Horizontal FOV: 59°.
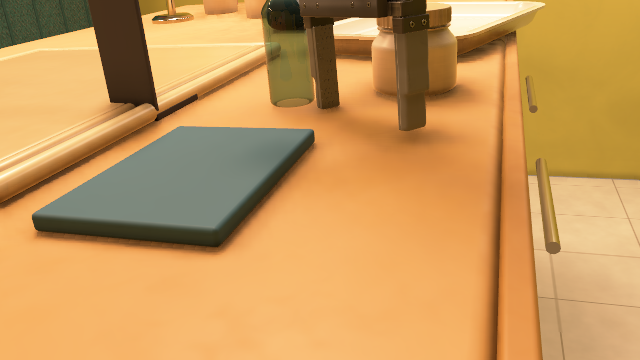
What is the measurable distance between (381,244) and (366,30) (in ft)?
2.25

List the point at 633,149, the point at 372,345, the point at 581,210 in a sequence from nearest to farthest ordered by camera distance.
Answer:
the point at 372,345, the point at 581,210, the point at 633,149

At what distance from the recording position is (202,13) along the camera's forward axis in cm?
147.9

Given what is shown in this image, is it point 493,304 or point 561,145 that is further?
point 561,145

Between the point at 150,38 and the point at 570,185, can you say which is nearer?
the point at 150,38

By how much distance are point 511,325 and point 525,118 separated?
8.157ft

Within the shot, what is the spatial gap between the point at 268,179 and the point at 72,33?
110.4cm

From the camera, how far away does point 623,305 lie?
5.531ft

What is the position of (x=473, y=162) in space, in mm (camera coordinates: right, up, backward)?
(103, 12, -381)

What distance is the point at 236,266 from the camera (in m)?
0.28

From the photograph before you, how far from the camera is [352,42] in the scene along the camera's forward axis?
75.3cm

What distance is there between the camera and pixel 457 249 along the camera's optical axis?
0.909 feet

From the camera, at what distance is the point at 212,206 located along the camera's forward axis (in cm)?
31.6

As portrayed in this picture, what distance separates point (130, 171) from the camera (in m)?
0.38

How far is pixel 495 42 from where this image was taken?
0.79m

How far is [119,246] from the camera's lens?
1.003 feet

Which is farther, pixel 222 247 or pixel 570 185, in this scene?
pixel 570 185

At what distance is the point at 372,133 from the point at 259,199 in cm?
14.5

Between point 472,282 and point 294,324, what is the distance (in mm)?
81

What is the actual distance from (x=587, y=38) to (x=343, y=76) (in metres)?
2.05

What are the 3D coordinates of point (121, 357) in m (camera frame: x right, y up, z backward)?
(-0.077, -0.069, -0.220)

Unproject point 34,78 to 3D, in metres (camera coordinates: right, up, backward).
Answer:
(-0.347, 0.123, -0.688)

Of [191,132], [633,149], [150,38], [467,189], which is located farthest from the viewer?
[633,149]
